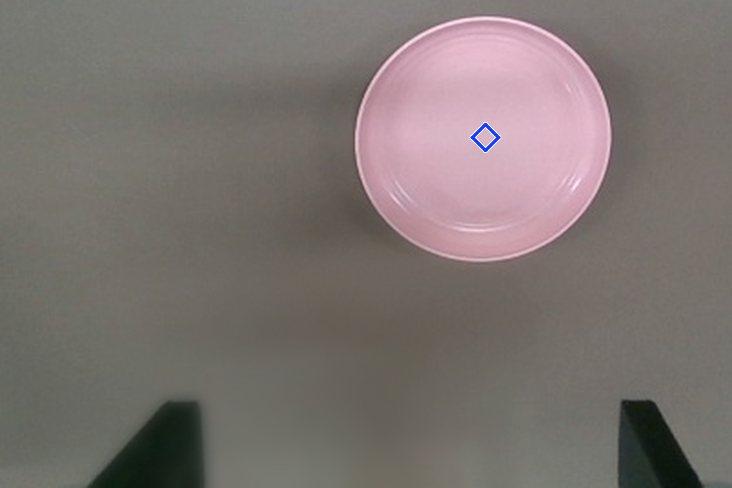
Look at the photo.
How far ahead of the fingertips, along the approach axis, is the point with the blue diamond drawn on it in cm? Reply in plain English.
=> Around 40.9cm to go.
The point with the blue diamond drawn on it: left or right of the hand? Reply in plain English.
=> From what I can see, right.
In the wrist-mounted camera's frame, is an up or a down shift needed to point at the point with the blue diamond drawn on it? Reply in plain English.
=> Camera frame says up.
